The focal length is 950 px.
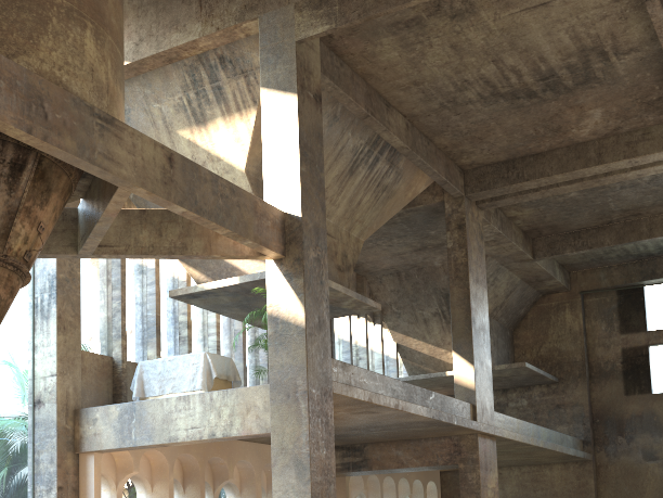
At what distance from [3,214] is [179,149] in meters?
6.34

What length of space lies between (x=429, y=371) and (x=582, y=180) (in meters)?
8.86

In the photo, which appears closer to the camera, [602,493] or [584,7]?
[584,7]

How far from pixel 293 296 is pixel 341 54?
15.0ft

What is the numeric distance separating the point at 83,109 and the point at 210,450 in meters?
9.20

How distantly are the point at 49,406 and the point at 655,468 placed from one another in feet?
58.9

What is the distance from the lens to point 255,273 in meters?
16.2

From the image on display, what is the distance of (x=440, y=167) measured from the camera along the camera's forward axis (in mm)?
19418

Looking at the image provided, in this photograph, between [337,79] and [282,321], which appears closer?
[282,321]

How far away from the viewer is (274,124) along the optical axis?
14.1 metres

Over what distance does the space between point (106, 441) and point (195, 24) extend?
257 inches

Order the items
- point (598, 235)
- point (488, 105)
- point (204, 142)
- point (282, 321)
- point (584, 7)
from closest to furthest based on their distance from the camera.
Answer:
point (282, 321) → point (584, 7) → point (204, 142) → point (488, 105) → point (598, 235)

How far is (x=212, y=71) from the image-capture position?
15.6 metres

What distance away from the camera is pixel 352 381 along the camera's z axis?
573 inches

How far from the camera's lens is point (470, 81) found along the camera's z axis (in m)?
17.0

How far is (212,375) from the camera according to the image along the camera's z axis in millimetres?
14802

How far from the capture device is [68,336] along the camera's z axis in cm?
1538

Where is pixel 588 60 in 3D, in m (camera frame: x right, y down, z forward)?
(4.14, -2.96, 16.48)

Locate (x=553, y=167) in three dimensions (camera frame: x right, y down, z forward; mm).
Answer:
(4374, -1542, 19743)

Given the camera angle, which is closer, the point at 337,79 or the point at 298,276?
the point at 298,276

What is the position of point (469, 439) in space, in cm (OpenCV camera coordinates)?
(280, 382, 1903)

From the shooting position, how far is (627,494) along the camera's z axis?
26297mm

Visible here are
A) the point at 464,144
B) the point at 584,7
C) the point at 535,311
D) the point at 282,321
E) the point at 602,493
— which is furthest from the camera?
the point at 535,311
